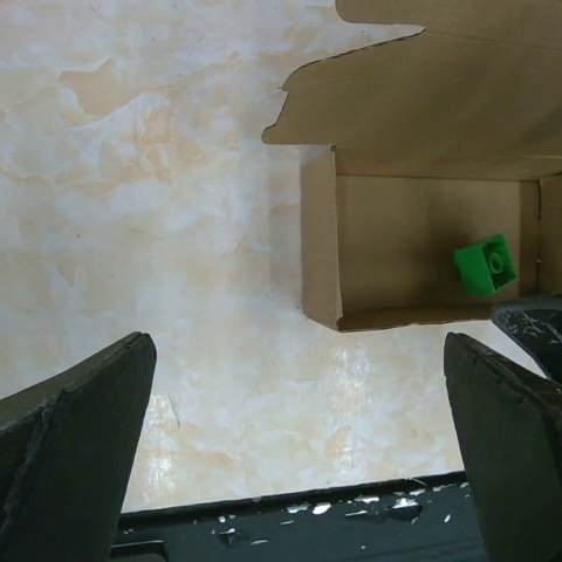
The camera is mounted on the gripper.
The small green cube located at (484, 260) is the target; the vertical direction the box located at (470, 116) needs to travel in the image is down.
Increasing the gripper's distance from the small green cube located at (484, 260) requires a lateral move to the left.
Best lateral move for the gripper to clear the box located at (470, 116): left.
